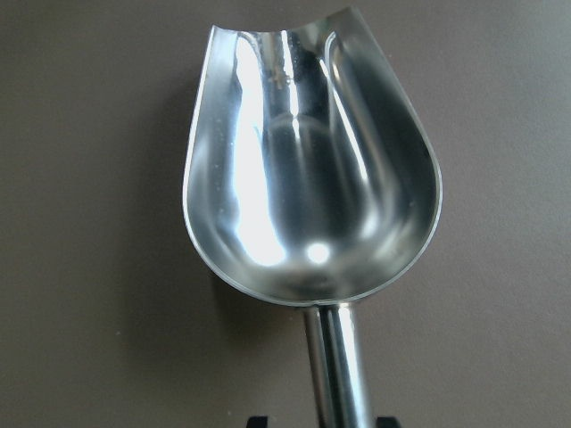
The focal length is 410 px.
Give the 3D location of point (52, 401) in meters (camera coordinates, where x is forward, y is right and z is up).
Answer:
(0.183, -0.104, -0.084)

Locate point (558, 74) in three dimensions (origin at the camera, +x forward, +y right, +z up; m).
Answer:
(0.205, 0.136, 0.069)

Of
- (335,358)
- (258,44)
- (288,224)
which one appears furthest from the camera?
(258,44)

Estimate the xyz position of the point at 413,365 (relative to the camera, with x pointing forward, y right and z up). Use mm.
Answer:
(180, 55, -66)

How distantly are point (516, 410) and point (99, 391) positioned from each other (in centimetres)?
18.1

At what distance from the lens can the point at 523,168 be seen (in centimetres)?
19.5

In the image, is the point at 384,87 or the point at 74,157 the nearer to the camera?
the point at 384,87

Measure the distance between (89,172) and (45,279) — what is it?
0.055m

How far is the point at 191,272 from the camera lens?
0.631 ft

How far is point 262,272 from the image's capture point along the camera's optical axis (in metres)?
0.162

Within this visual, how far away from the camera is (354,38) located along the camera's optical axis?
0.636 feet

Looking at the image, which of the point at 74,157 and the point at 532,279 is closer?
the point at 532,279

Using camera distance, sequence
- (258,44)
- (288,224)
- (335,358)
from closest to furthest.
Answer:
1. (335,358)
2. (288,224)
3. (258,44)

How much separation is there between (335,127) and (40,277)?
6.11 inches

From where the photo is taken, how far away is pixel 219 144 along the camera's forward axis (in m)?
0.176

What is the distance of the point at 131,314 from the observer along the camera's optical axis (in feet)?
0.622

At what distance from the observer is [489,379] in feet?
0.581

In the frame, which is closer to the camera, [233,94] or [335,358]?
[335,358]

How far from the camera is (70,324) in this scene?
0.190 metres

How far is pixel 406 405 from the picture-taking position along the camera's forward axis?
0.176m

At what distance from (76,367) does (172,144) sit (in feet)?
0.370

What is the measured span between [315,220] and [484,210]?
8.2 cm

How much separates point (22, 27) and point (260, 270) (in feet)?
0.632
